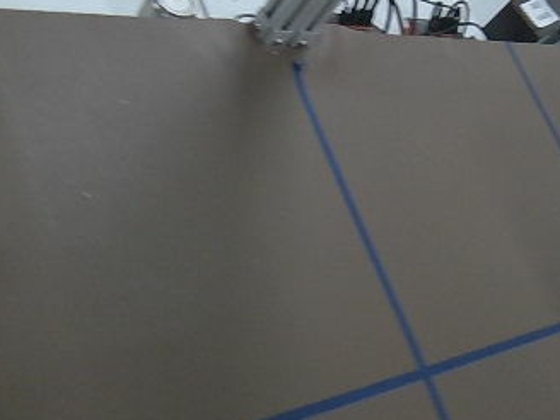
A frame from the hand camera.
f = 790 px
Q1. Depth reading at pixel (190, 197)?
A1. ~63.0cm

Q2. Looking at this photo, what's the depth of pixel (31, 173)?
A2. ~57.1cm

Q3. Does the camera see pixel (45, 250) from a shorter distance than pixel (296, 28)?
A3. yes

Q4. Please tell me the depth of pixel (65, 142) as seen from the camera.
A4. ~59.6cm

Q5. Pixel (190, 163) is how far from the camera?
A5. ~64.5cm

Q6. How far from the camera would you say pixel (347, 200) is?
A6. ~70.4cm

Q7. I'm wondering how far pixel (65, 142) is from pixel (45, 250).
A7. ~8.9cm

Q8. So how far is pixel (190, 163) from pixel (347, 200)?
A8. ~14.7cm

